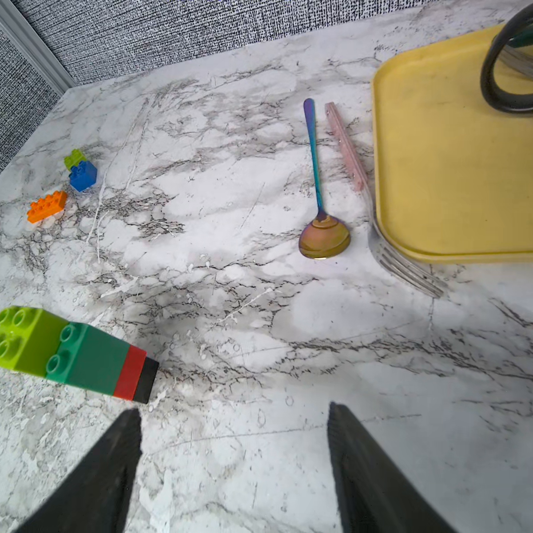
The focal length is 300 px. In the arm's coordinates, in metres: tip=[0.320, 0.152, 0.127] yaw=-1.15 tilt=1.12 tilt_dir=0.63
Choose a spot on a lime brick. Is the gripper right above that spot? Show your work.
Lime brick: at (21, 347)
Going straight down, the gripper lands at: (306, 456)
Offset right in the picture: about -0.125 m
Offset up in the picture: about 0.041 m
Picture right, in the arm's axes = (cos(yaw), sin(yaw)) = (cos(-1.15), sin(-1.15)) = (0.408, -0.913)
Picture up, in the arm's axes = (-sin(yaw), cos(yaw)) = (0.913, 0.408)
Move = offset right * picture right + offset up * picture up = -0.125 * (0.408, -0.913) + 0.041 * (0.913, 0.408) = (-0.014, 0.131) m
Goal = tip + move = (0.320, 0.152) + (-0.014, 0.131) = (0.306, 0.283) m
Distance to move = sqrt((-0.014)^2 + 0.131^2) = 0.132 m
Lined up (within 0.02 m)? 0.132 >= 0.02, so no
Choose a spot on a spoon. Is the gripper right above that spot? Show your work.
Spoon: at (326, 237)
Going straight down, the gripper lands at: (306, 456)
Offset right in the picture: about 0.037 m
Offset up in the picture: about 0.131 m
Picture right, in the arm's axes = (cos(yaw), sin(yaw)) = (cos(-1.15), sin(-1.15)) = (0.408, -0.913)
Picture up, in the arm's axes = (-sin(yaw), cos(yaw)) = (0.913, 0.408)
Move = offset right * picture right + offset up * picture up = 0.037 * (0.408, -0.913) + 0.131 * (0.913, 0.408) = (0.135, 0.020) m
Goal = tip + move = (0.320, 0.152) + (0.135, 0.020) = (0.455, 0.172) m
Distance to move = sqrt(0.135^2 + 0.020^2) = 0.136 m
Lined up (within 0.02 m)? 0.136 >= 0.02, so no
